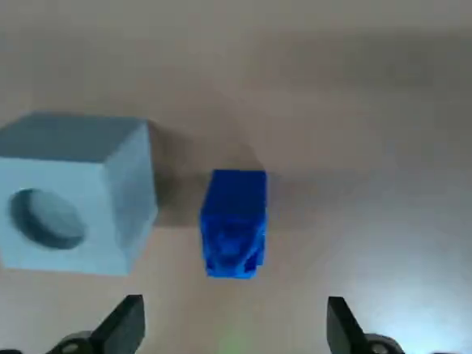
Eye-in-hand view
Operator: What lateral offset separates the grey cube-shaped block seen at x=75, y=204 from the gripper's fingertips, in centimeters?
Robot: Left: 10.4 centimeters
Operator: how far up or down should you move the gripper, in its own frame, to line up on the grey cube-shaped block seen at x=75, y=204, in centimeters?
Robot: Up: 4.2 centimeters
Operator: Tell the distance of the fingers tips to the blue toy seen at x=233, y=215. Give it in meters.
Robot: 0.067 meters
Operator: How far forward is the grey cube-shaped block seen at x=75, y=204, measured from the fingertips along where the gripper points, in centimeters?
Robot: 4.4 centimeters
